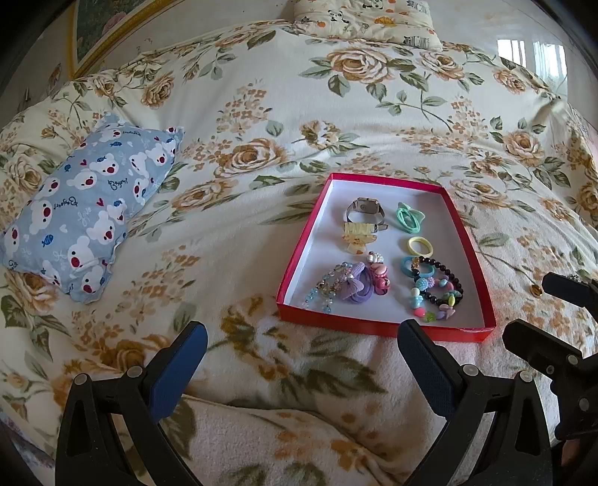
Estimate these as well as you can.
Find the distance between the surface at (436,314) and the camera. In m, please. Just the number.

0.201

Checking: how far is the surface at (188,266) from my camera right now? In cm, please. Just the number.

32.0

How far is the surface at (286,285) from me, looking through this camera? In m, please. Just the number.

0.225

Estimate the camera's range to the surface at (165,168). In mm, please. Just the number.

533

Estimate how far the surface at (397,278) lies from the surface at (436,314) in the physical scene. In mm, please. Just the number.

62

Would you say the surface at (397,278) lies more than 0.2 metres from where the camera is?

yep

